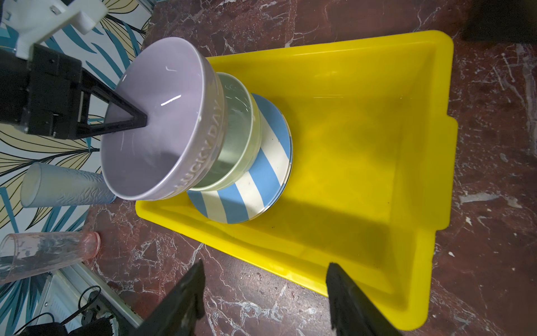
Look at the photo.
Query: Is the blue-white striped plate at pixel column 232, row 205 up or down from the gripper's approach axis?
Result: down
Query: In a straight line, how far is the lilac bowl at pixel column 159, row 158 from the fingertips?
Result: approx. 20.1 centimetres
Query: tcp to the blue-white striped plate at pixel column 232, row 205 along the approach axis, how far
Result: approx. 17.3 centimetres
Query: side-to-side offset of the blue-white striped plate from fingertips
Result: 4.5 centimetres left
